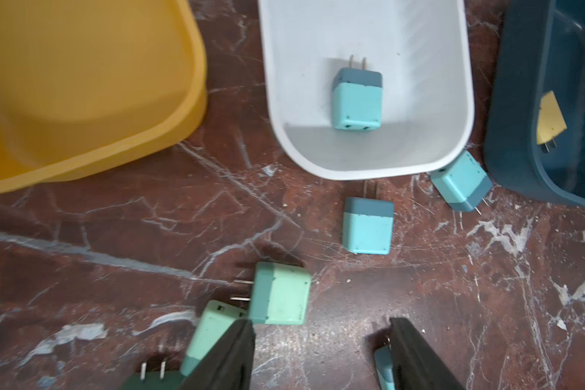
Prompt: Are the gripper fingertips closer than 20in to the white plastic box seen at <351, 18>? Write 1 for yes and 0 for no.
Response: 1

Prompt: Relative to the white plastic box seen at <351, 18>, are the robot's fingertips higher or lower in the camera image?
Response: Lower.

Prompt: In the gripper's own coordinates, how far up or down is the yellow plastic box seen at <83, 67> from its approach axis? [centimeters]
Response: 8.1cm up.

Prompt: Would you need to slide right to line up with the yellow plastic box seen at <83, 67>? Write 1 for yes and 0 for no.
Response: 0

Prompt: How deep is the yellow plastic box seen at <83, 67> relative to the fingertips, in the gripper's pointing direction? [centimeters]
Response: 14.7cm forward.

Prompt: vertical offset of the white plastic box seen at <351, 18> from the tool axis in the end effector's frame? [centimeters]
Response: 12.0cm up.

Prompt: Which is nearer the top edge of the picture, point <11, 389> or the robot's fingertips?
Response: The robot's fingertips.

